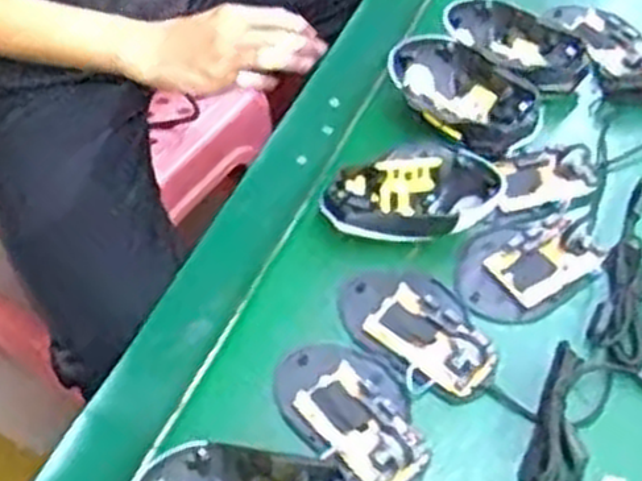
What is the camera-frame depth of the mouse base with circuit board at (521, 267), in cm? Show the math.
Edge pixels: (454, 286), (606, 254)
Physical span across the line of sight ~ 10.7 cm
Apparent span = sqrt((606 - 454)**2 + (286 - 254)**2) = 155 px
Focal length ~ 1020 px
Depth = focal length * physical span / apparent span = 1020 * 10.7 / 155 = 70.4 cm
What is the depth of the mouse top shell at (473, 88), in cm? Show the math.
Edge pixels: (392, 50), (529, 137)
Physical span across the line of sight ~ 12.4 cm
Apparent span = sqrt((529 - 392)**2 + (137 - 50)**2) = 162 px
Depth = focal length * physical span / apparent span = 1020 * 12.4 / 162 = 78.1 cm
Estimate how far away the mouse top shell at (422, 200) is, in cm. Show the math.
Edge pixels: (327, 221), (496, 171)
Physical span across the line of sight ~ 12.4 cm
Apparent span = sqrt((496 - 327)**2 + (221 - 171)**2) = 176 px
Depth = focal length * physical span / apparent span = 1020 * 12.4 / 176 = 71.9 cm
